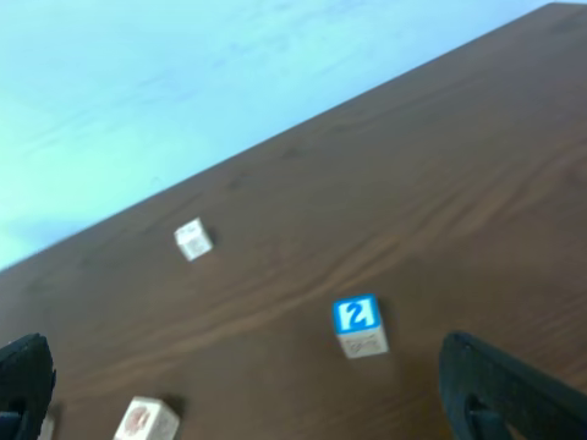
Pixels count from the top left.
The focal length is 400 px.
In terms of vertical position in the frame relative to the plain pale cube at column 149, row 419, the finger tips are further up.
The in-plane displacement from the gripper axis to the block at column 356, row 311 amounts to 8.2 cm to the right and 10.5 cm down.
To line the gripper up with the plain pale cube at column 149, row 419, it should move 6.5 cm to the left and 17.8 cm down.
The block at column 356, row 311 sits 20.5 cm from the gripper's fingertips.
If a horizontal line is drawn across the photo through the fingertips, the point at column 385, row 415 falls below it.
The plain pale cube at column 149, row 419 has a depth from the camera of 28.3 cm.
